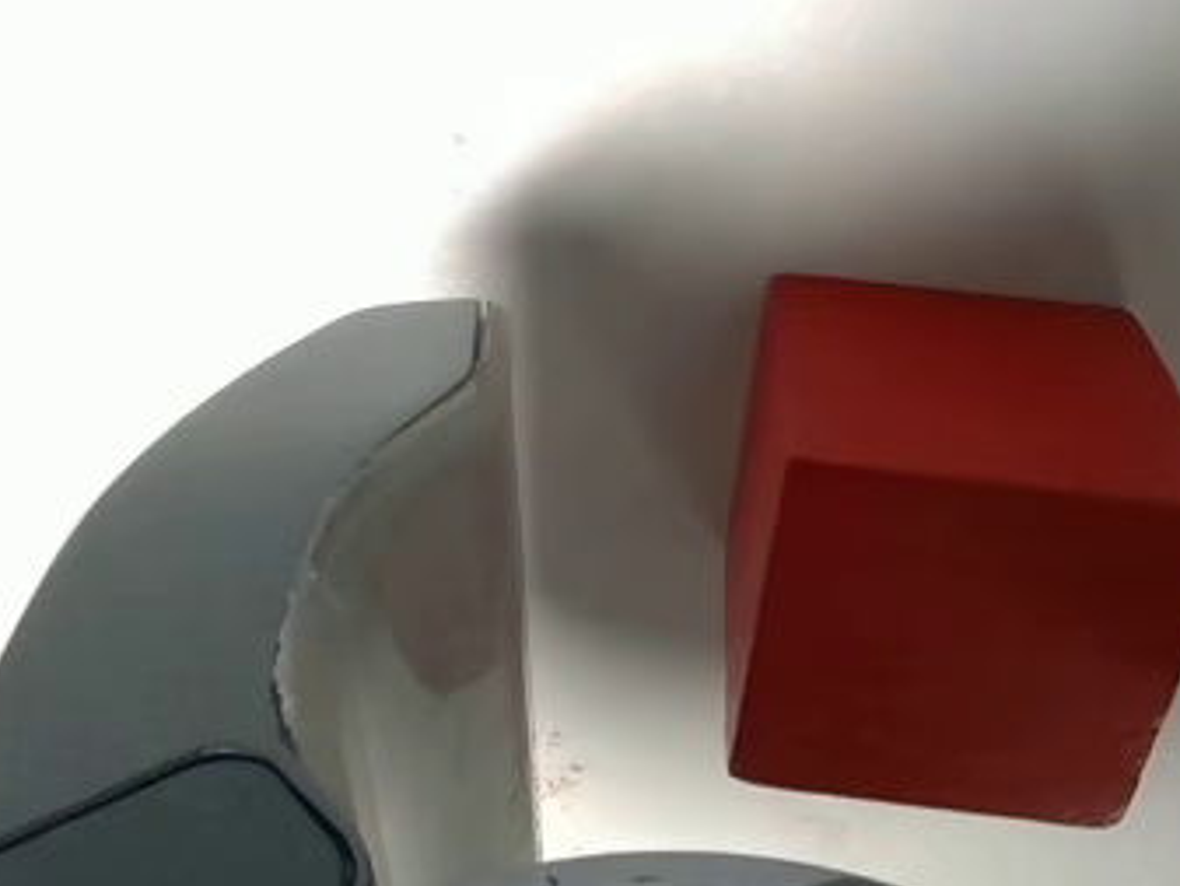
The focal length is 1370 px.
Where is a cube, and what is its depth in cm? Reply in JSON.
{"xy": [968, 548], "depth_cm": 12.5}
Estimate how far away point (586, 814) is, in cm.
20.4
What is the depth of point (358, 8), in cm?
14.7
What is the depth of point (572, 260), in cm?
15.8
